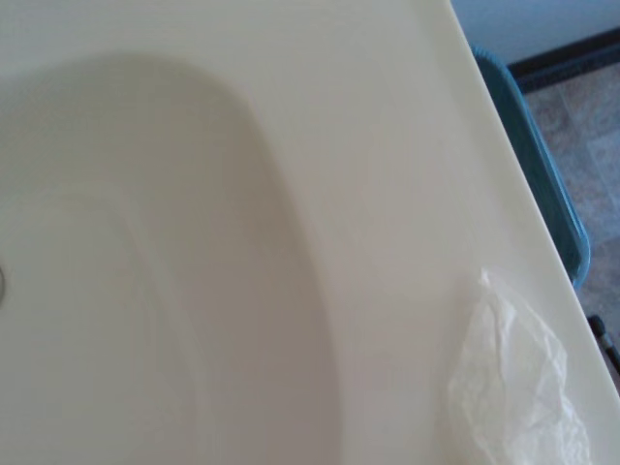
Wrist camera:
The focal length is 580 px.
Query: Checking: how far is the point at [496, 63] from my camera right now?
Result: It's about 75.0 cm away.
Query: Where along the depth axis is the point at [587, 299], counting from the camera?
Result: 109.8 cm or so.
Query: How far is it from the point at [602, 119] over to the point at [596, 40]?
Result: They're about 15.2 cm apart.
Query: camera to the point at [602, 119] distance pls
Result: Somewhere near 115.0 cm.
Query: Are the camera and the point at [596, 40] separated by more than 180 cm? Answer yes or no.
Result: no
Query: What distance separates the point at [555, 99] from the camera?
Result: 114.4 cm.
